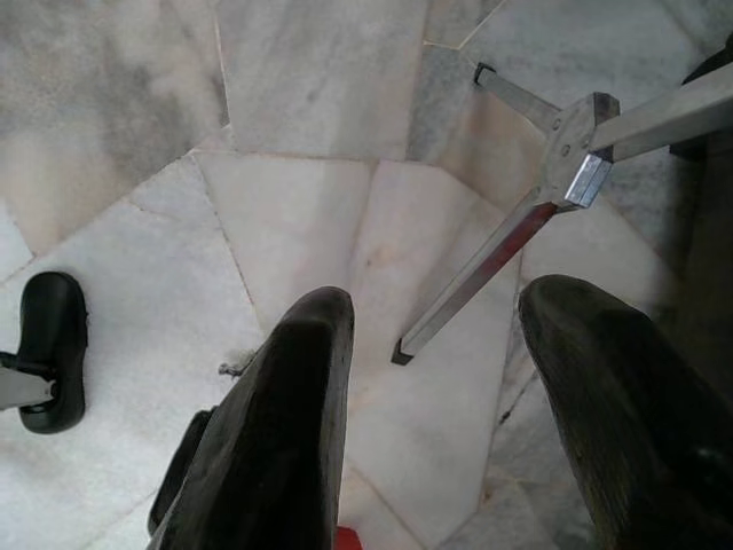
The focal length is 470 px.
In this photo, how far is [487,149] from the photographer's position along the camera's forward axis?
655mm

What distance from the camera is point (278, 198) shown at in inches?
24.20

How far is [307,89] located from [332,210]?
6.43 inches

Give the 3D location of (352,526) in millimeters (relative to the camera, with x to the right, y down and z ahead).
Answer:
(-23, 352, 642)

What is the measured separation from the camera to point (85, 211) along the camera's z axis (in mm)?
582

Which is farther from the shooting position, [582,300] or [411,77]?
[411,77]

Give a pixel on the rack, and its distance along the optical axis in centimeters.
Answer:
[505, 245], 41.2 centimeters

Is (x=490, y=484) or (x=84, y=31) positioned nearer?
(x=84, y=31)

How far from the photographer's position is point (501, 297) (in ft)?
2.19

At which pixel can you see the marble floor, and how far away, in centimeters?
(125,93), 58.5 centimeters

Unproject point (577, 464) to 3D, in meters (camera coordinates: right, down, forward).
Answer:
(0.037, 0.034, 0.082)

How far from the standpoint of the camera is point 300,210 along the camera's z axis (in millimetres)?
620

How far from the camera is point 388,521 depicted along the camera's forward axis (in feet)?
2.13

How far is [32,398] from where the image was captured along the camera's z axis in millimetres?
526

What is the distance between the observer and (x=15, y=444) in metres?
0.58

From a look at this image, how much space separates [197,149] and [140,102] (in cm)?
9.1

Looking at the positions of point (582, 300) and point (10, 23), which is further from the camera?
point (10, 23)

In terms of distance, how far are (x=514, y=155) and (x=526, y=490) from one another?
0.49 m

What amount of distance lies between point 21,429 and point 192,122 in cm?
44.3
